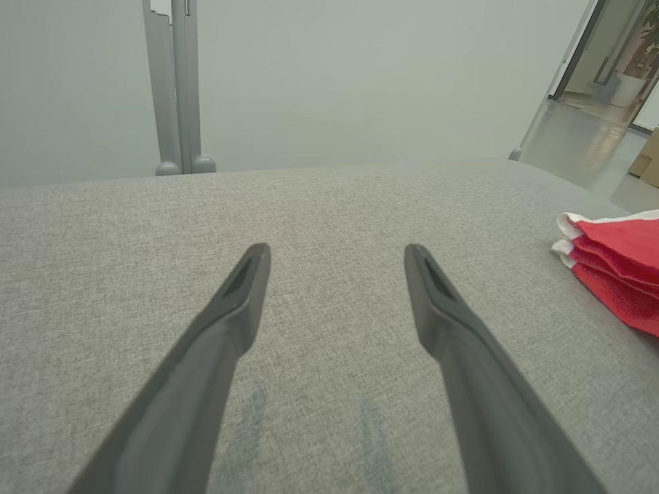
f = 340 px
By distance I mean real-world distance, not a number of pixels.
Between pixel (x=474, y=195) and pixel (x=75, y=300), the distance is 35.9 centimeters.
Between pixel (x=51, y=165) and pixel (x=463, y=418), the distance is 64.6 centimeters.
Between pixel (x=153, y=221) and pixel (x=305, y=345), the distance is 14.2 centimeters.
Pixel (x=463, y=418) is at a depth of 6.9 centimeters.
